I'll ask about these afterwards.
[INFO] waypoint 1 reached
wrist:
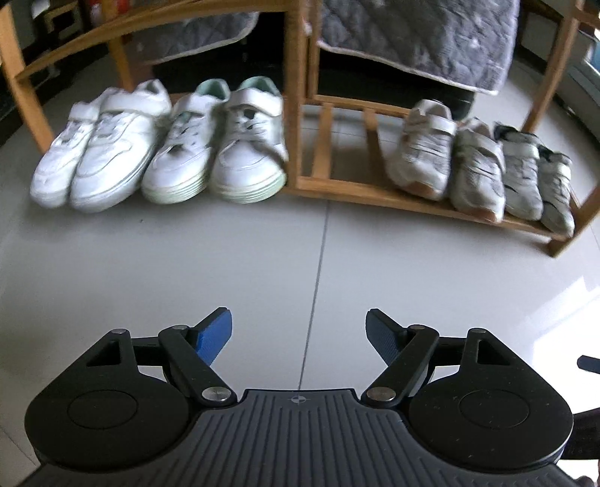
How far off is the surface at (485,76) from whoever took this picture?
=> 35.2 cm.
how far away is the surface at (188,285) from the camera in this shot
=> 28.2 cm.
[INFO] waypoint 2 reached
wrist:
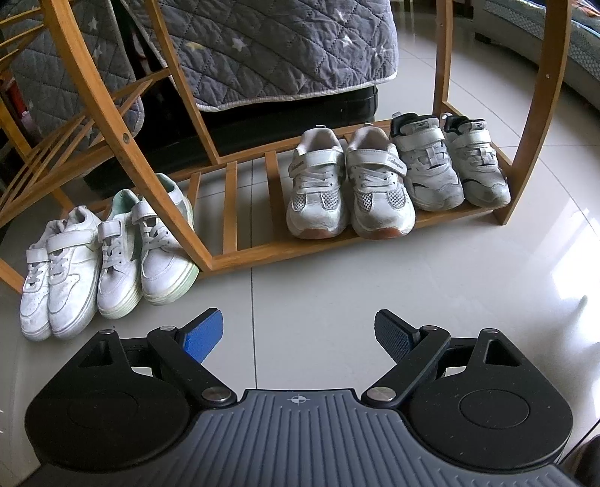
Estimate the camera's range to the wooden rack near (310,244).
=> 32.2 cm.
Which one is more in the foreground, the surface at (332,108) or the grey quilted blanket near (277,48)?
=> The grey quilted blanket near (277,48).
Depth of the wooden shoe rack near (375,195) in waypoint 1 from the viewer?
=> 29.5 cm.
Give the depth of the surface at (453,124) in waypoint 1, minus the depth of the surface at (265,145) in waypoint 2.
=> -19.3 cm.
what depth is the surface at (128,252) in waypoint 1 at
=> 30.3 cm.
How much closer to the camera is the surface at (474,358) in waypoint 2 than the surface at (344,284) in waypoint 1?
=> 22.1 cm.
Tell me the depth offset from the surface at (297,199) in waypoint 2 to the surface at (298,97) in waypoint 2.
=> 9.8 cm.
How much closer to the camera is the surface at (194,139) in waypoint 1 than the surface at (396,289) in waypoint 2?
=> 5.2 cm.
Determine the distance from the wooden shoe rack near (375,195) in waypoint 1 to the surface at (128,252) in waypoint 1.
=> 29.8 cm.
